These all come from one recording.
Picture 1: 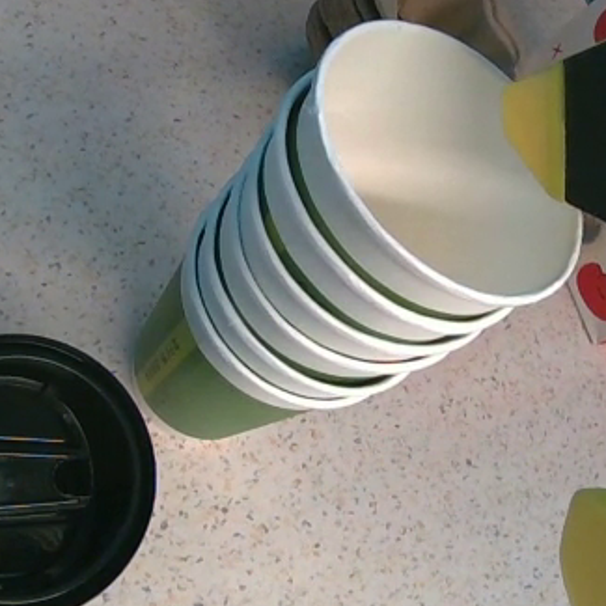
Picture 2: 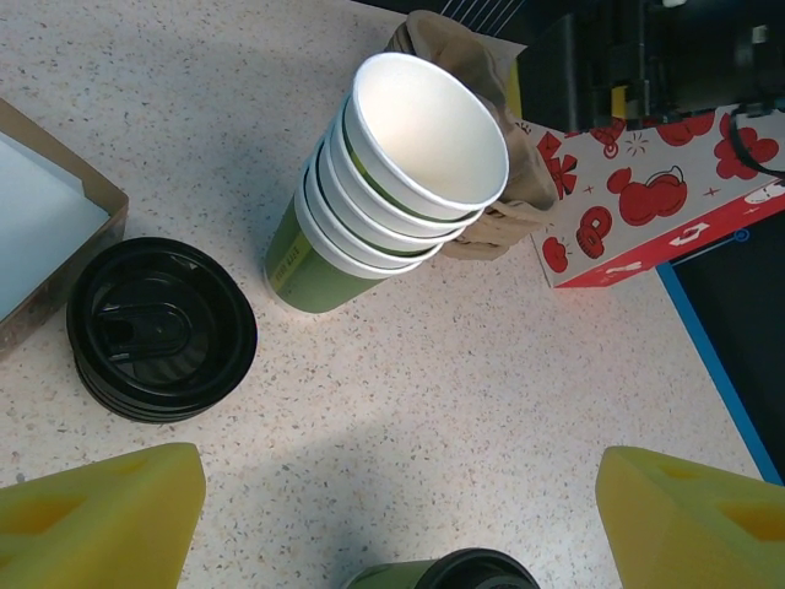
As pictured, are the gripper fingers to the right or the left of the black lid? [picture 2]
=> right
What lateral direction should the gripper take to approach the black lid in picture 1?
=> left
